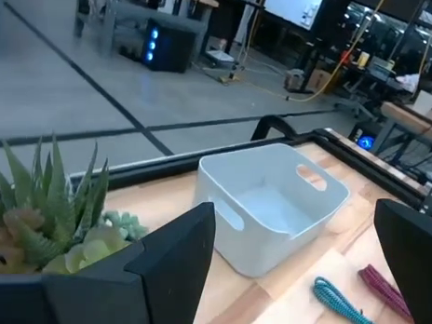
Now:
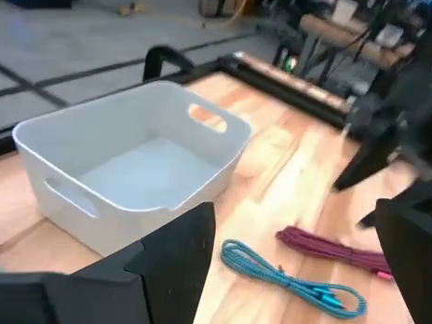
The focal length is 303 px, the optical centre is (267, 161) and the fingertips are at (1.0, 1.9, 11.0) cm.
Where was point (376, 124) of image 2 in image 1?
out of view
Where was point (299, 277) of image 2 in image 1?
out of view
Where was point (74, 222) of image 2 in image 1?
[219, 231]
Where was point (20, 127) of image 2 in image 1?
[203, 159]
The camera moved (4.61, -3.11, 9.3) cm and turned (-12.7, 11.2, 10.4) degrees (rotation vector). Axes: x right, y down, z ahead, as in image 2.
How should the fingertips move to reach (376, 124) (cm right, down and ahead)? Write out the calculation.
Same point in image 1: out of view, so can't triangulate
Depth ~ 31.1 cm
Right of the camera = (x - centre x) * depth / focal length = (376 - 267) * 31.1 / 303 = 11.2 cm
Down from the camera = (y - centre y) * depth / focal length = (124 - 161) * 31.1 / 303 = -3.8 cm
From the fingertips = (right, down, depth) - fingertips = (11.2, -3.8, 31.1) - (1.0, 1.9, 11.0) = (10.2, -5.7, 20.1) cm
If I closed now, would that point be between the fingertips? no
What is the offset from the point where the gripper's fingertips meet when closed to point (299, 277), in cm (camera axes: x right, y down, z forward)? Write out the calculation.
Same point in image 1: out of view, so can't triangulate
Depth ~ 30.7 cm
Right of the camera ~ 3.3 cm
Down from the camera ~ 11.9 cm
From the fingertips = (right, down, depth) - fingertips = (3.3, 11.9, 30.7) - (1.0, 1.9, 11.0) = (2.3, 10.0, 19.7) cm
If I closed now, would that point be between the fingertips? no
